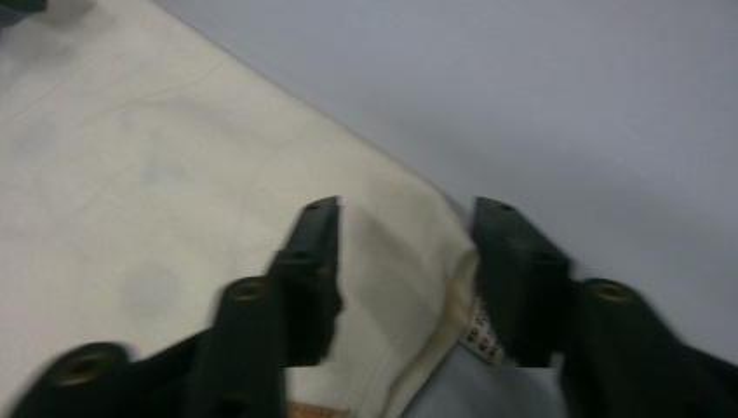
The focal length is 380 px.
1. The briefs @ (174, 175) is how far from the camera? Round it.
6in
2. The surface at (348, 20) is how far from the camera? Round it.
7in
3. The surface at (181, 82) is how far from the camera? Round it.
7in
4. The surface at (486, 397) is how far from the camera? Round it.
4in
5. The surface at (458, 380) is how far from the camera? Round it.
4in
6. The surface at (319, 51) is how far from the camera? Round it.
7in
